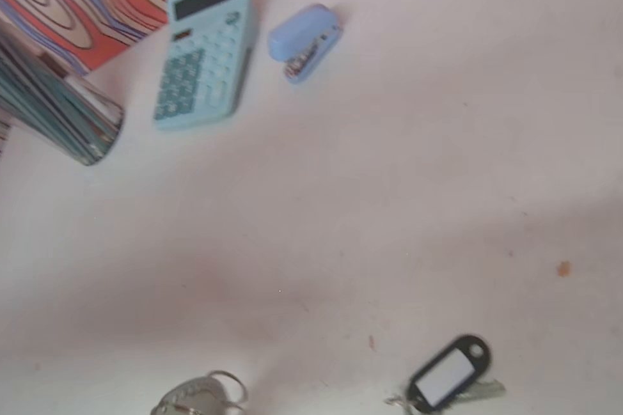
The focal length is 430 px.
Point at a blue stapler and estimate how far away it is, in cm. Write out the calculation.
Pixel: (303, 38)
Edge pixels: (279, 60), (338, 19)
Apparent size = √((338 − 279)² + (60 − 19)²) = 72 px
Actual size ≈ 6.2 cm
Distance from the camera = focal length × actual size ÷ apparent size = 430 × 6.2 ÷ 72 = 37.0 cm
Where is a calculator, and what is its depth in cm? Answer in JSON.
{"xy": [209, 6], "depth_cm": 45.2}
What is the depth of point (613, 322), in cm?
20.5
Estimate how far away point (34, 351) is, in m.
0.465
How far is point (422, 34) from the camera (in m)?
0.333
